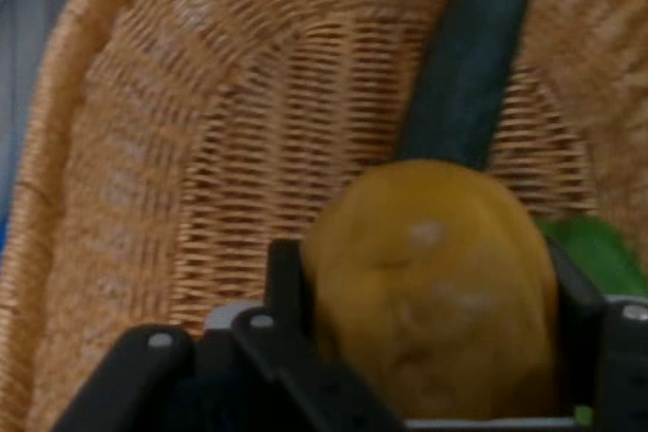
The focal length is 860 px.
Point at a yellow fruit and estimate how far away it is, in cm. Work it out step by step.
Position in the image: (429, 266)
Endpoints: (313, 289), (555, 289)
Size in the image = 555 - 313 = 242 px
True size: about 4.2 cm
Distance from the camera = focal length * true size / size in the image = 860 * 4.2 / 242 = 14.9 cm
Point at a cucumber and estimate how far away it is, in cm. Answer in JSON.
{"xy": [465, 75], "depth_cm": 31.5}
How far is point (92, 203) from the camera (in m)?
0.350
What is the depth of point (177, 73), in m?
0.389
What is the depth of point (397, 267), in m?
0.148
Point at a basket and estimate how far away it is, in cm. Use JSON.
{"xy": [228, 69], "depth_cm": 39.8}
